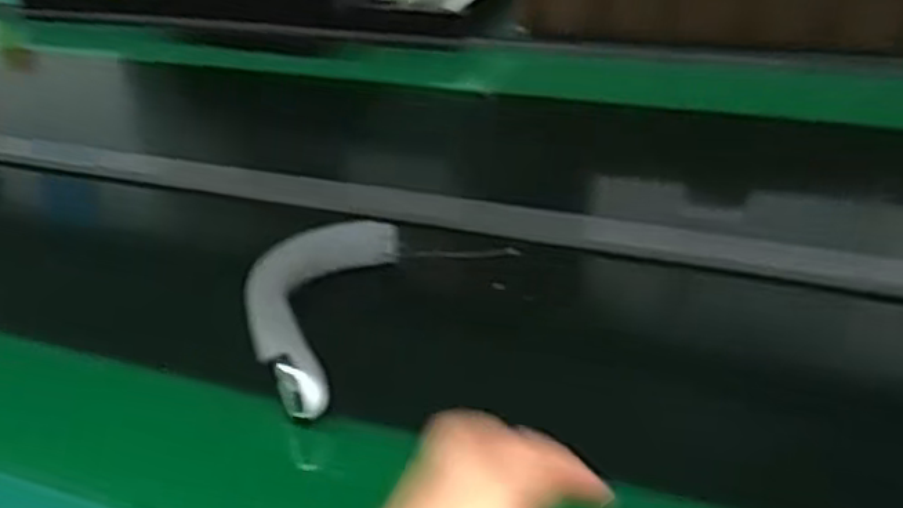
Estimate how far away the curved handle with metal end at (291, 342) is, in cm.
70.2
